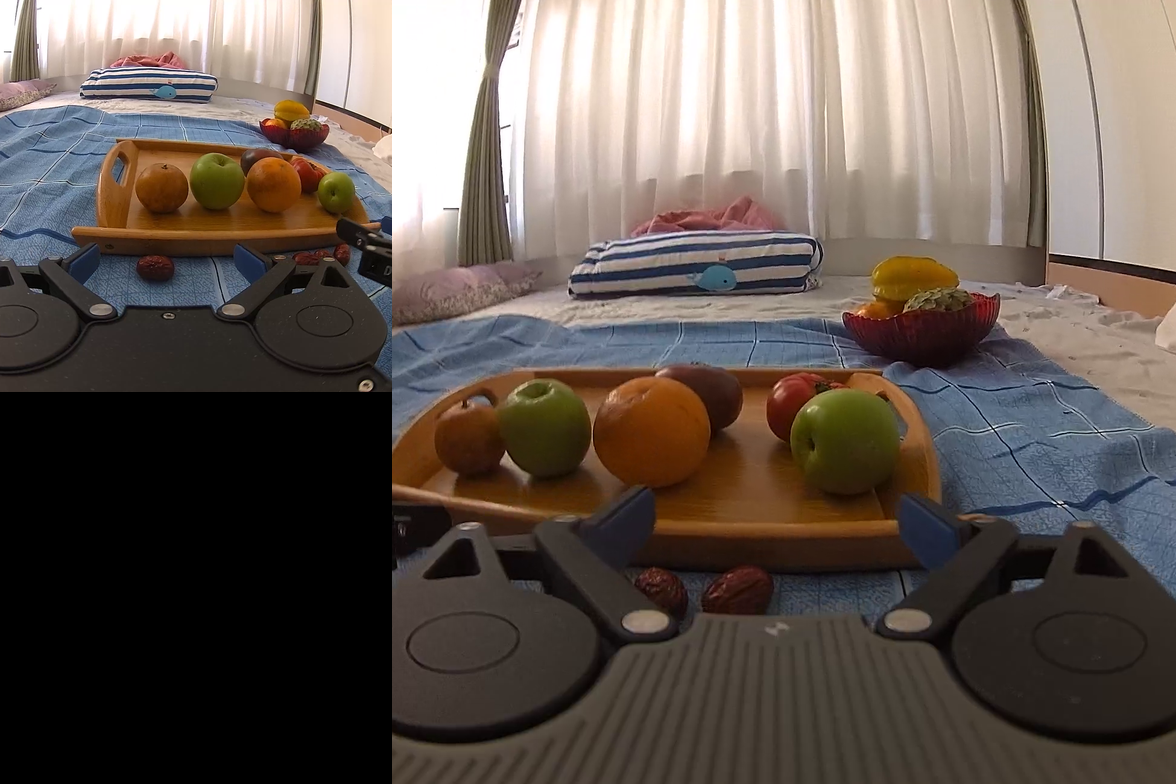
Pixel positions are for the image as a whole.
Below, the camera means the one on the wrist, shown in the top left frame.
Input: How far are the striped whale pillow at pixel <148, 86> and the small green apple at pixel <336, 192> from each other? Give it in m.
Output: Approximately 1.024 m.
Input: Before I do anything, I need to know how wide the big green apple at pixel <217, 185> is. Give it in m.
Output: Approximately 0.059 m.
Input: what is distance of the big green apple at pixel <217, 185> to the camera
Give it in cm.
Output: Approximately 22.3 cm.
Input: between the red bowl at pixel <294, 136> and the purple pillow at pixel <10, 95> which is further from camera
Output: The purple pillow.
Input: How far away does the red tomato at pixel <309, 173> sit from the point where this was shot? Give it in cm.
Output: Approximately 29.3 cm.
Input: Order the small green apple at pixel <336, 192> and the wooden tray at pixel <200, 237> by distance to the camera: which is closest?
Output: The wooden tray.
